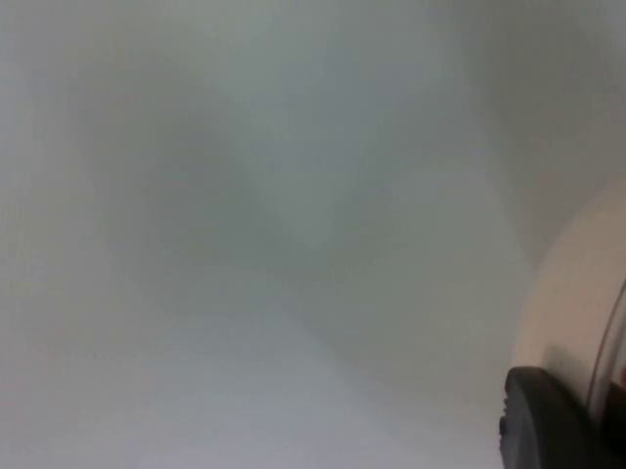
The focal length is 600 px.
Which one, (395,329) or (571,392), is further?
(395,329)

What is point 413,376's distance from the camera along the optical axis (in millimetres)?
234

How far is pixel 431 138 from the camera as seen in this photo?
22.6 cm

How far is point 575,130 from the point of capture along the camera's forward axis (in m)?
0.225

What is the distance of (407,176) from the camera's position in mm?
228

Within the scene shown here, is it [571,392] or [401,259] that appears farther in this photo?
[401,259]

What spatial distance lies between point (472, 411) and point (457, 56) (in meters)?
0.136

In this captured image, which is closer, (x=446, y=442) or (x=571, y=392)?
(x=571, y=392)

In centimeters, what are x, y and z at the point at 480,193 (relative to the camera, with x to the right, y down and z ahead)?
(6.2, -1.9, 22.8)

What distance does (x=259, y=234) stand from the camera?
0.755 feet

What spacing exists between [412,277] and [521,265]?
4.2 cm

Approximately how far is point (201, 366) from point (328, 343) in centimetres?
5.0

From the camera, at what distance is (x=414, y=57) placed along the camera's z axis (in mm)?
224

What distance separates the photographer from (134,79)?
0.226 m

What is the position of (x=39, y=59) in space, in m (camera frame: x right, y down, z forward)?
(-0.103, -0.070, 0.226)

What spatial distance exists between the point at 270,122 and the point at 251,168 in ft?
0.061

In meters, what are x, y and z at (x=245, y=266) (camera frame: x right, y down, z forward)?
(-0.028, 0.008, 0.231)

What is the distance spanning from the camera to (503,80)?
22.4 cm

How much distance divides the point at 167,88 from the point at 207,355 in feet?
0.338

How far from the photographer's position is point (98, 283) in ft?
0.765

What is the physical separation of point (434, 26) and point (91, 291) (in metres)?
0.164
